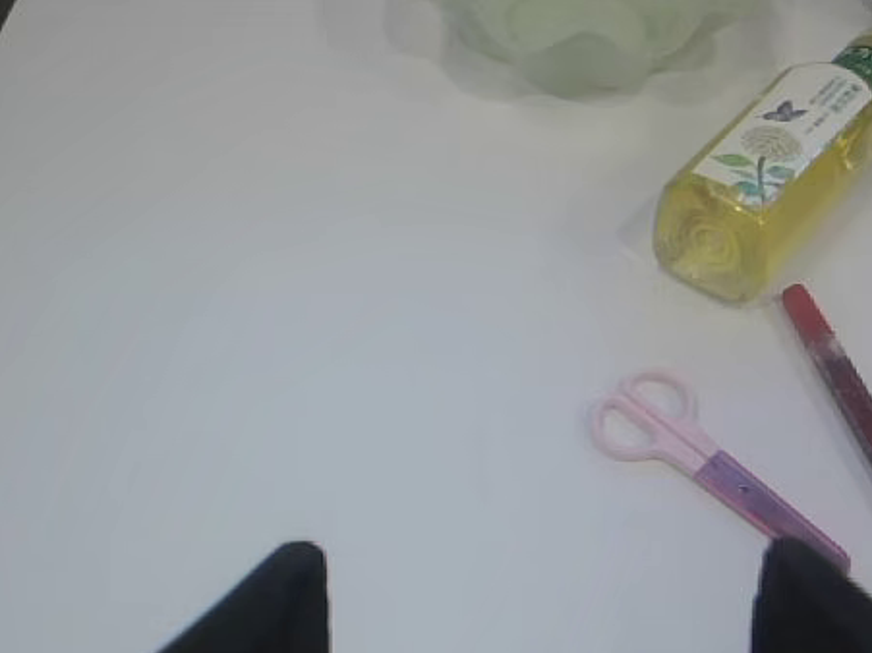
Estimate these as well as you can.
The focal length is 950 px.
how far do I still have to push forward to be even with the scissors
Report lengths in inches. 10.7 inches
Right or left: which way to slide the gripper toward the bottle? right
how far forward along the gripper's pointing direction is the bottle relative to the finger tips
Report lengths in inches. 12.8 inches
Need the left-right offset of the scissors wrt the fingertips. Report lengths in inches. right: 2.4 inches
